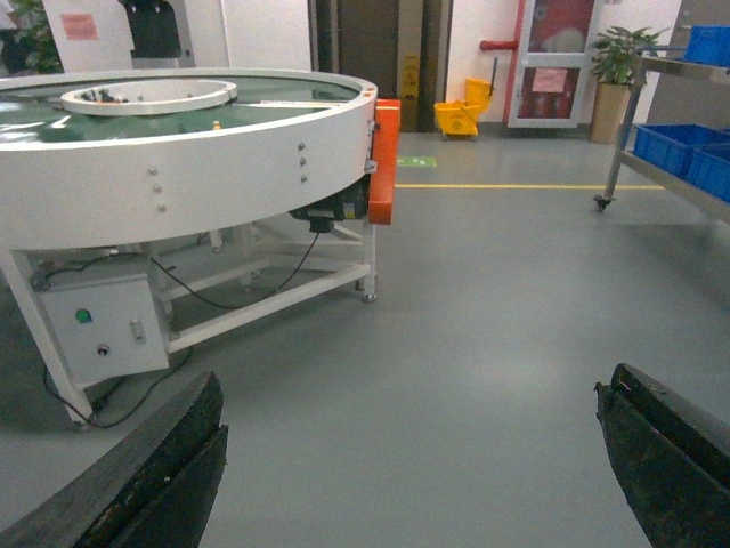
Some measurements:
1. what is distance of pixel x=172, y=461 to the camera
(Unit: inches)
Pixel x=172, y=461 sits about 3.0 in away.
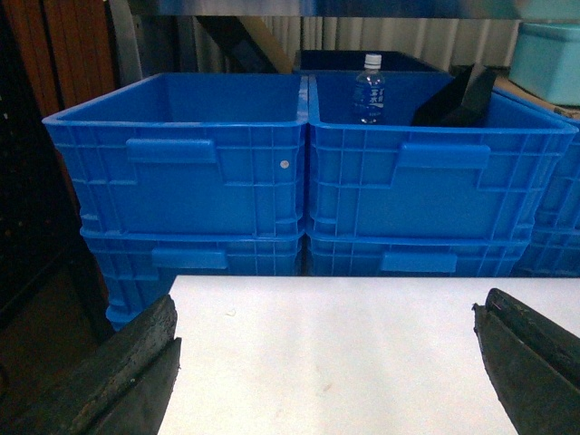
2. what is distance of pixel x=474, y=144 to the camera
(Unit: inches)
Pixel x=474, y=144 sits about 16.7 in away.
